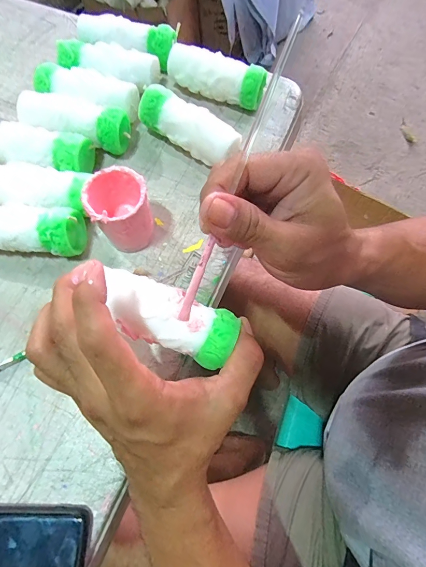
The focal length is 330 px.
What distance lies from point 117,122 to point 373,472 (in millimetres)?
407

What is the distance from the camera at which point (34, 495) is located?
0.791ft

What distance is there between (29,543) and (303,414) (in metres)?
0.439

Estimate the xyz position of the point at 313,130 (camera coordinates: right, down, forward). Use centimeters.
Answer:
(41.3, -63.1, 134.6)

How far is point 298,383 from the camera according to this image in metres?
0.532

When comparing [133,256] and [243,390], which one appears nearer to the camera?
[243,390]

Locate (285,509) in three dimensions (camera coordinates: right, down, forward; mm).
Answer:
(94, 295, 425)

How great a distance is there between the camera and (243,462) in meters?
0.757

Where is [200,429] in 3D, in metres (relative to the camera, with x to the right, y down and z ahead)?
(-0.008, 0.091, 0.204)

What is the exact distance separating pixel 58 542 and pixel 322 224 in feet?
0.904

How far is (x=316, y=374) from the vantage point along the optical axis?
1.659 ft

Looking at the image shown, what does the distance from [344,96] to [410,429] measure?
60.52 inches

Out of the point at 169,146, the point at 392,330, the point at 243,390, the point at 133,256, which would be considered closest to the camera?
the point at 243,390

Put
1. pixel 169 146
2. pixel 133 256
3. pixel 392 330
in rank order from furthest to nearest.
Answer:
1. pixel 392 330
2. pixel 169 146
3. pixel 133 256

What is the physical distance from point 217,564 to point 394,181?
4.520 feet

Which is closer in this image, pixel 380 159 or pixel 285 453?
pixel 285 453

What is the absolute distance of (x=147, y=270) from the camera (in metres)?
0.305

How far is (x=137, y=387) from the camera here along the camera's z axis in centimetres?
17.5

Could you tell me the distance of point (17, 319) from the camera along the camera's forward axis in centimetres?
28.7

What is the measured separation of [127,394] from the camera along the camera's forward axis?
172 mm

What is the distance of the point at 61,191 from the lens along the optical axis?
29.9 cm

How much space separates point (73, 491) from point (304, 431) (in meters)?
0.413

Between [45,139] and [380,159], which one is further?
[380,159]
